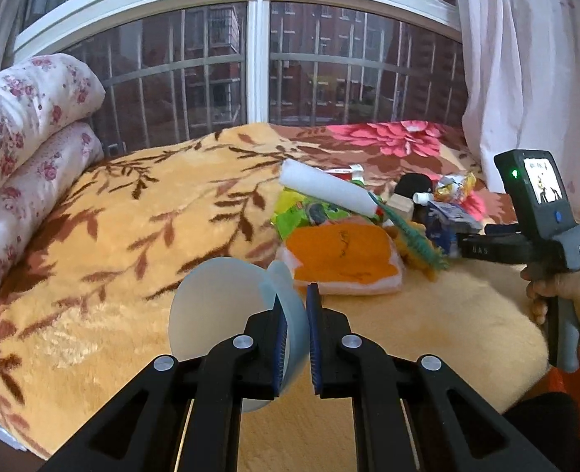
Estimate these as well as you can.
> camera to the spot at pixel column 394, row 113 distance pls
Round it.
That's 79 cm.
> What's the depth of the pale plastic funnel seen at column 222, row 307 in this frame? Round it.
The camera is 11 cm from the pale plastic funnel seen at column 222, row 307.
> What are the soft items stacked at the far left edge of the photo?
They are pillows with a floral pattern.
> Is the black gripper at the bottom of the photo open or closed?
It is mostly closed, with its fingertips close together.
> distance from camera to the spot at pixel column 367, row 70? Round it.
Close to 68 cm.
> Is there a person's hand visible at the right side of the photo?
Yes, a person's hand is visible there.
